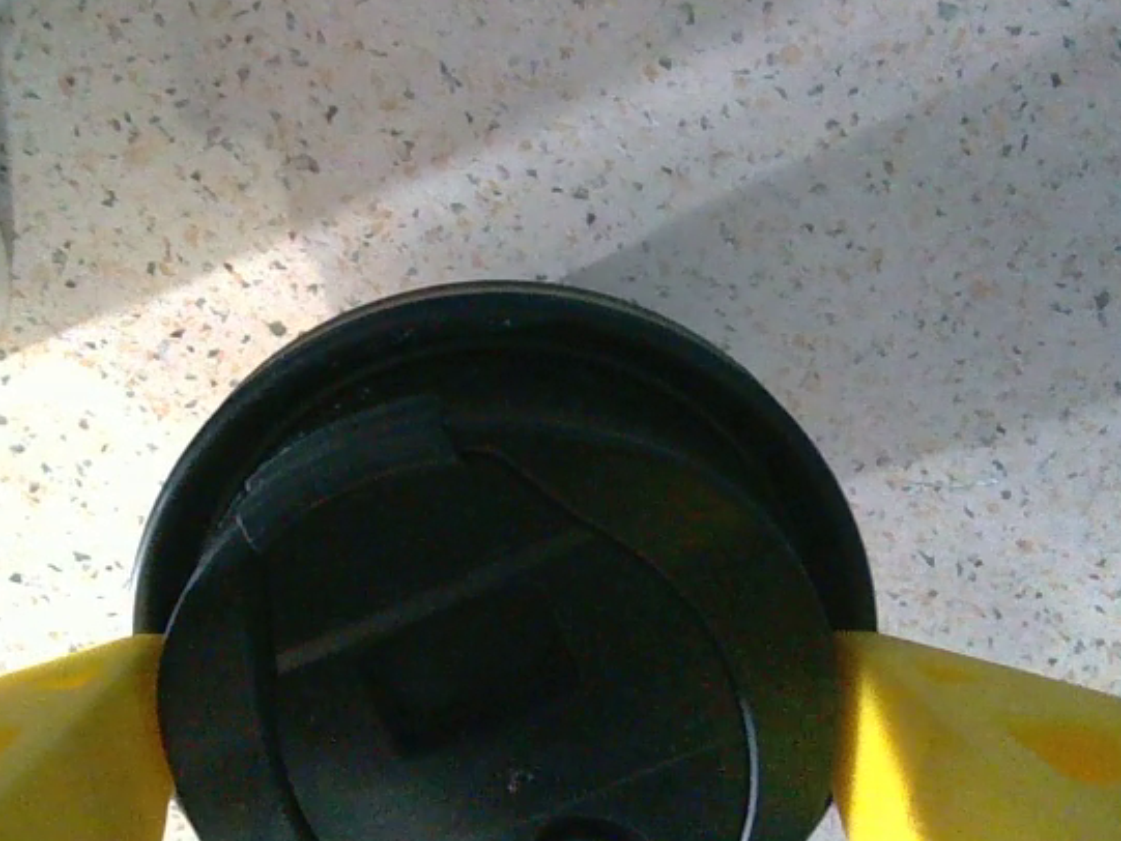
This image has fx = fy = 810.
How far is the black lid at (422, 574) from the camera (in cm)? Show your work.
True span: about 7.3 cm
Opposite edges: (141, 574), (811, 574)
Span in the image = 811 - 141 = 670 px
Depth = focal length * true span / span in the image = 810 * 7.3 / 670 = 8.8 cm
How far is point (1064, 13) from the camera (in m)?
0.165
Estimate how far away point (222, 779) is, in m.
0.085
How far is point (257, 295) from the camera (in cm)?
18.0
